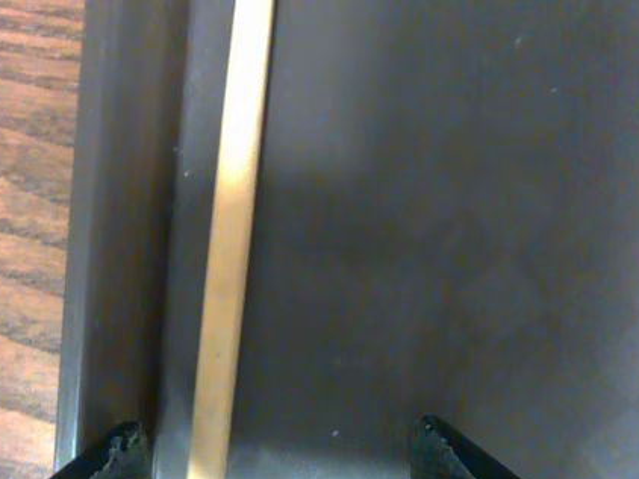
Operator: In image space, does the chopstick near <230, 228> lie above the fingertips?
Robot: yes
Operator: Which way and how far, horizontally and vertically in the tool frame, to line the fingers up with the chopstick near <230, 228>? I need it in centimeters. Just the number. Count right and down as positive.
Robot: -1, -4
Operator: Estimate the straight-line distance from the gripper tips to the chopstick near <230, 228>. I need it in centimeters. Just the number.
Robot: 4
